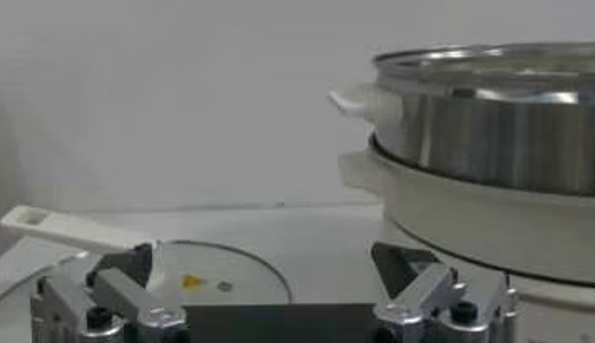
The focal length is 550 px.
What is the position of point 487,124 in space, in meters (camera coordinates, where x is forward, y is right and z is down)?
(0.349, 0.115, -0.029)

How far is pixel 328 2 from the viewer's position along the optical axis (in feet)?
2.27

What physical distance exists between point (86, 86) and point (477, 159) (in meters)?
0.53

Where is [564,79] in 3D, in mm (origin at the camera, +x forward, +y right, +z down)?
(328, 151, -53)

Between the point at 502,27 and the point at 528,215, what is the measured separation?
1.458 feet

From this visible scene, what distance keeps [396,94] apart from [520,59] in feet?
0.72

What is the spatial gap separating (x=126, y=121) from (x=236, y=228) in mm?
206

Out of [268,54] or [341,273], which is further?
[268,54]

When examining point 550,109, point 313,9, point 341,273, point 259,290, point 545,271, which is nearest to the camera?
point 550,109

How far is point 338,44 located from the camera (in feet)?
2.33

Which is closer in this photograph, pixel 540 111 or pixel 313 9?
pixel 540 111

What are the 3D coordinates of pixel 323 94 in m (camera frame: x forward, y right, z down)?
(0.730, 0.033, -0.102)

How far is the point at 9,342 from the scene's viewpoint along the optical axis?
45.2cm

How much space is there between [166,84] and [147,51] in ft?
0.16

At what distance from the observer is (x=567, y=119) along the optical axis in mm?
327

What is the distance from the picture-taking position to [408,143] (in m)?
0.40

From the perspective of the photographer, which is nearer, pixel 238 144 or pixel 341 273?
pixel 341 273

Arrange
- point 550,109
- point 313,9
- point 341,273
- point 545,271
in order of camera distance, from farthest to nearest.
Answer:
point 313,9 > point 341,273 > point 545,271 > point 550,109

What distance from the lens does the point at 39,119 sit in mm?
706

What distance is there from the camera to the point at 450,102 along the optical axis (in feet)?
1.19

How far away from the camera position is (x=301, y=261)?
0.61m

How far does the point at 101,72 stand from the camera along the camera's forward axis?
69.5cm

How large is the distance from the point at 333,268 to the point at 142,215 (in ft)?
0.96
